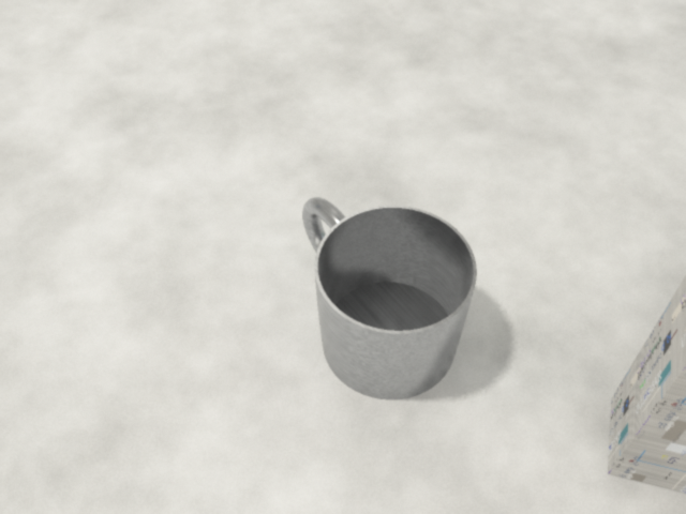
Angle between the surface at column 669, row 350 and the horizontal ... 90°
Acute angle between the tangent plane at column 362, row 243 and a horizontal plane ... 88°
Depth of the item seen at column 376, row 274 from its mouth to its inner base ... 6.1 cm
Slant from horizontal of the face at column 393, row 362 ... 88°
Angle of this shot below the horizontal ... 52°
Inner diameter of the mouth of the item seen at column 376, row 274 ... 7.3 cm
